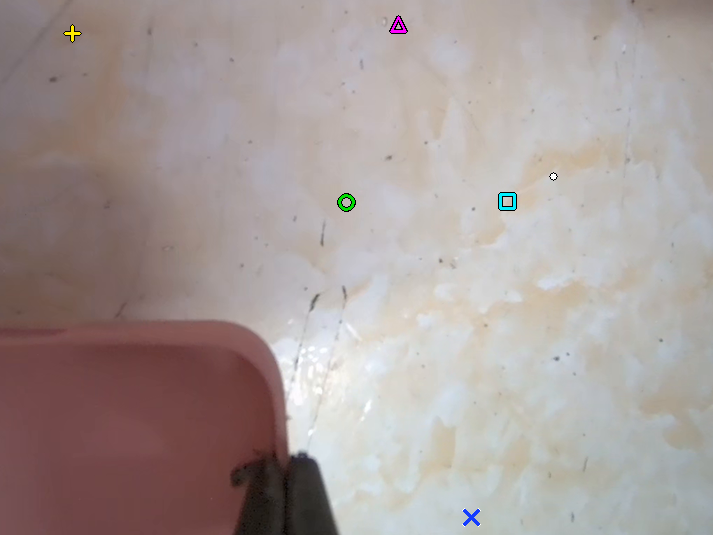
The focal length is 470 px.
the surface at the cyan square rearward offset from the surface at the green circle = 2.9 centimetres.
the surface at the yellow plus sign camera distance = 11.1 centimetres.
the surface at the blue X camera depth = 20.5 centimetres.
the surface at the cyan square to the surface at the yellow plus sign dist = 15.3 centimetres.
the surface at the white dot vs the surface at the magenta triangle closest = The surface at the magenta triangle.
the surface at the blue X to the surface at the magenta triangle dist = 17.5 centimetres.
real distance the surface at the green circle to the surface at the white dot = 8.7 centimetres.
